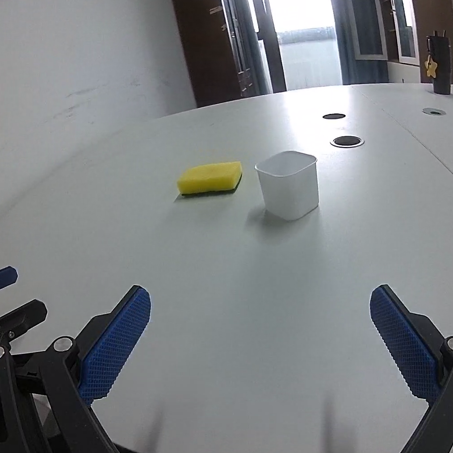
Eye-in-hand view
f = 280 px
If this photo were flipped upside down, would the white translucent square plastic cup appear below the yellow star tag at pixel (431, 67)?
No
Assuming they are the same real size, which would fill more of this camera's frame, the yellow star tag at pixel (431, 67) or the white translucent square plastic cup?
The white translucent square plastic cup
Pulling a blind down over this picture from the top, which disappears first: the yellow star tag at pixel (431, 67) or the white translucent square plastic cup?
The yellow star tag
If the yellow star tag at pixel (431, 67) were turned to face the dark green underside, would it be facing to the right or left in the photo?
Left
If the camera wanted to lean toward the yellow star tag at pixel (431, 67), which way would it lean, left or right?
Right
